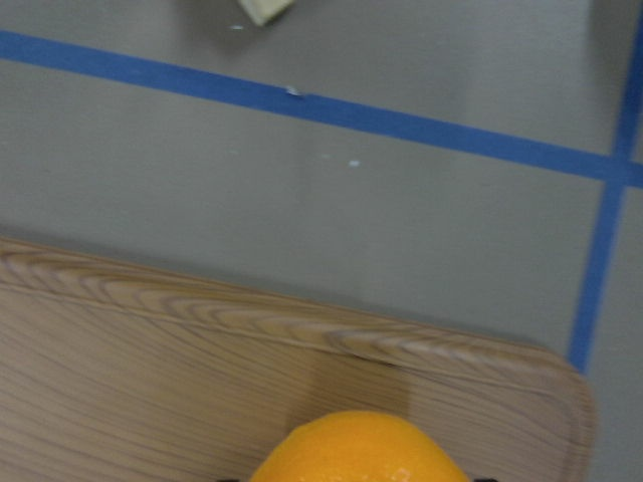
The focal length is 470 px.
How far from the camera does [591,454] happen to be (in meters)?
0.18

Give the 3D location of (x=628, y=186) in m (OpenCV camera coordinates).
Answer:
(0.125, -0.023, 0.189)

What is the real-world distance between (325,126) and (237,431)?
116mm

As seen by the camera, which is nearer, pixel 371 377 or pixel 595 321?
pixel 371 377

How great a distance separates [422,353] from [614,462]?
0.10 meters

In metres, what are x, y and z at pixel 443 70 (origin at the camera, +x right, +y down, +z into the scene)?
(0.047, -0.066, 0.179)

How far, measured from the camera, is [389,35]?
17.7 centimetres

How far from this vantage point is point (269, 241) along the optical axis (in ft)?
0.58

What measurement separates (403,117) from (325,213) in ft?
0.16

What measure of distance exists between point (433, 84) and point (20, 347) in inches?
6.90

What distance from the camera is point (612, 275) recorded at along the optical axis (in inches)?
7.51

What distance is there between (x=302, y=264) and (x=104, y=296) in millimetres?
70

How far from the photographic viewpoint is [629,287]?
0.19 metres

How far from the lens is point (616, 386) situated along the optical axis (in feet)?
0.63

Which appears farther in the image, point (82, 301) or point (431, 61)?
point (431, 61)

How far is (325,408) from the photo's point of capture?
0.17 m

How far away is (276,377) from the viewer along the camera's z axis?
0.17 meters

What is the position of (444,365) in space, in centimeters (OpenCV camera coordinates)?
(4.6, 4.5, 17.3)

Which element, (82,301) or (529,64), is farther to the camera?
(529,64)

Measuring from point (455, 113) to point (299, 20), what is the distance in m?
0.07

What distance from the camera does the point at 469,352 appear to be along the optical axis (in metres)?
0.17
